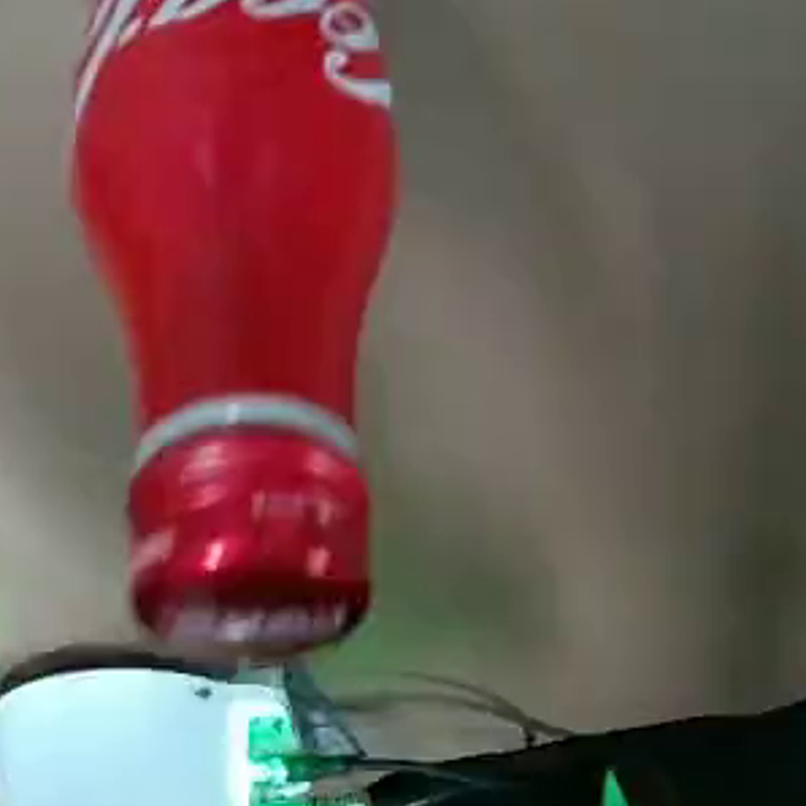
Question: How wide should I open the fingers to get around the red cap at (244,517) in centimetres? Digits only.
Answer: 2.6

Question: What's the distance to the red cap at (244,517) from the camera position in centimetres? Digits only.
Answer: 11.3

